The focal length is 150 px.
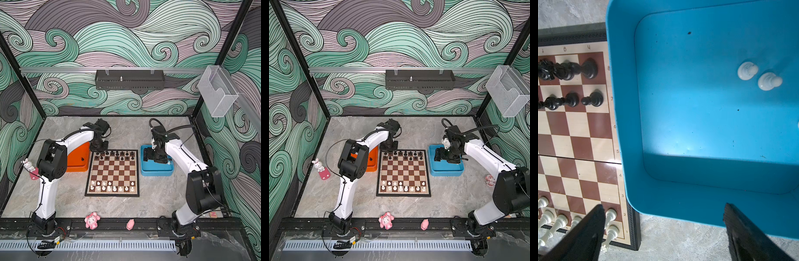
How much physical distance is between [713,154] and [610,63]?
14.1 centimetres

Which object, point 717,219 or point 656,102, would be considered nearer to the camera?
point 717,219

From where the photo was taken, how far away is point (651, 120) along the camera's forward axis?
0.179 m

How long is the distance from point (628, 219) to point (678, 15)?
9.79 inches

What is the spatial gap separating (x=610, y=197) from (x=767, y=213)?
191mm

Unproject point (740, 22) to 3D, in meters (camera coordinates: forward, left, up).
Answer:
(0.137, -0.067, 0.094)

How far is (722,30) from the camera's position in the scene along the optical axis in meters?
0.141

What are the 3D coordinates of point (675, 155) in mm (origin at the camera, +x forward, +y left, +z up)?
(188, -9, -30)

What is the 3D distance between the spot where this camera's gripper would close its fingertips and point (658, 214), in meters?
0.059

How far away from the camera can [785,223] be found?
13.7cm

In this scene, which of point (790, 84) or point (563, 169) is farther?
point (563, 169)

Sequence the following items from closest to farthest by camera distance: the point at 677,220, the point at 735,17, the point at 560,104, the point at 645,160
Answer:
1. the point at 735,17
2. the point at 560,104
3. the point at 645,160
4. the point at 677,220

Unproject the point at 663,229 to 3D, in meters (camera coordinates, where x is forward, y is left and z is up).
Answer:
(0.230, 0.008, -0.144)

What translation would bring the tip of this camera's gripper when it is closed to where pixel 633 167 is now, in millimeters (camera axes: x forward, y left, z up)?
(68, 34, 11)

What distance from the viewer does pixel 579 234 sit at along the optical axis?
0.068 meters

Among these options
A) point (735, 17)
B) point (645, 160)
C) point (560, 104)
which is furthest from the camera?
point (645, 160)

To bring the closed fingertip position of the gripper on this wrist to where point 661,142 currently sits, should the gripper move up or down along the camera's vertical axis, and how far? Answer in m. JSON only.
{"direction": "up", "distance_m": 0.035}

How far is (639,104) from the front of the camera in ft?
0.577

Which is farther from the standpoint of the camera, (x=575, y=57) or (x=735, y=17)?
(x=575, y=57)

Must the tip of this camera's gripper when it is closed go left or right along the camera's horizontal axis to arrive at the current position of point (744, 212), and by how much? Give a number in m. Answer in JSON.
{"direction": "right", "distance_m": 0.081}

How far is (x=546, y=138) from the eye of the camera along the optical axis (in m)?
0.201

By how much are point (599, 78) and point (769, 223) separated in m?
0.218

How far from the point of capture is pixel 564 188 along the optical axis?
223 millimetres

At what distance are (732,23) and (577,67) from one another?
6.01 inches

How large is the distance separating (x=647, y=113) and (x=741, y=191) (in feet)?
0.474

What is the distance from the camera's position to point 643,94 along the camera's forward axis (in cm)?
17.1

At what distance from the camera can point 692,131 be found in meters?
0.175
